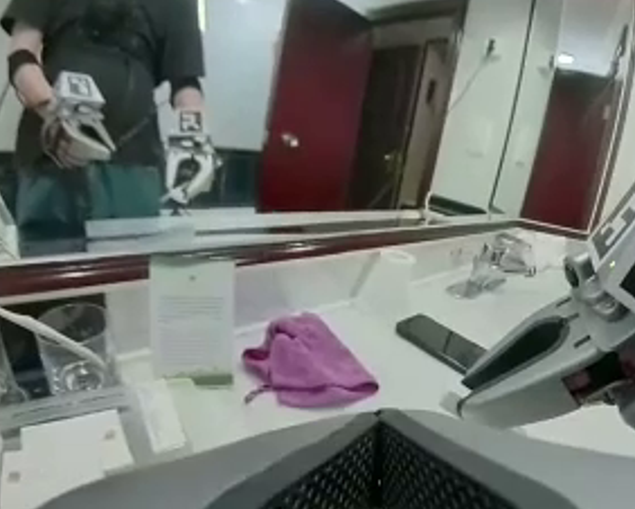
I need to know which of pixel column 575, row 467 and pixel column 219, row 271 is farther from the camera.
Pixel column 219, row 271
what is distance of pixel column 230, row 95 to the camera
About 213cm
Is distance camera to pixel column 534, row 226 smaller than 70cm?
No
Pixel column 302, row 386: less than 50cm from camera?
Yes
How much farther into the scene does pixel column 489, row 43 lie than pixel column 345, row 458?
About 122cm
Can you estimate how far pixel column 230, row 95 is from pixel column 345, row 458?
About 240cm
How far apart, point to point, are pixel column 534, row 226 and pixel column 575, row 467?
About 127cm
